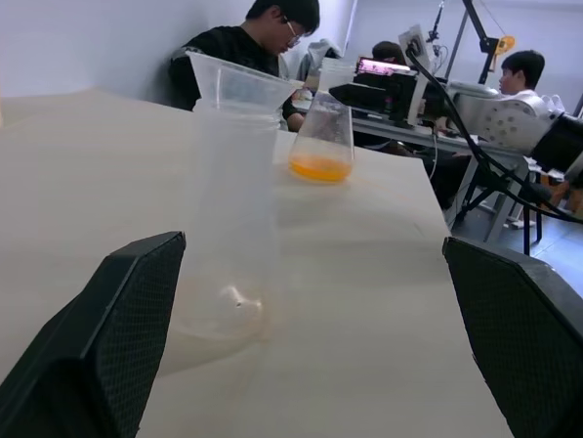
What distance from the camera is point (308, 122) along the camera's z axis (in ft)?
1.671

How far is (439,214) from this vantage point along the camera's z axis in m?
0.521

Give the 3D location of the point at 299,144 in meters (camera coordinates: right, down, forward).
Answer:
(0.010, -0.101, 0.519)

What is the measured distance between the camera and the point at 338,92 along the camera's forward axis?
1.457 feet

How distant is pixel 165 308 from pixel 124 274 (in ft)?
0.059

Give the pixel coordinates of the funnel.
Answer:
(236, 78)

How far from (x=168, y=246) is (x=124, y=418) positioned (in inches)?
1.43

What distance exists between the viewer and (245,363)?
215 mm

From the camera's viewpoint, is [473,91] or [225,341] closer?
[225,341]

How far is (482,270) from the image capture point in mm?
83

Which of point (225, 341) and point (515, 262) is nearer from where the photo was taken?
point (515, 262)

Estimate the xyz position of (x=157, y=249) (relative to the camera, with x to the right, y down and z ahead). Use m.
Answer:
(-0.029, 0.007, 0.082)

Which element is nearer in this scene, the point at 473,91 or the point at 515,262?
the point at 515,262

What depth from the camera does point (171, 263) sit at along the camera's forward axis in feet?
0.294

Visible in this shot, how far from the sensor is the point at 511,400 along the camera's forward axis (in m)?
0.071

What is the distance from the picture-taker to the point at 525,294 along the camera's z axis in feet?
0.229

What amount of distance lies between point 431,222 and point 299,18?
0.901 m
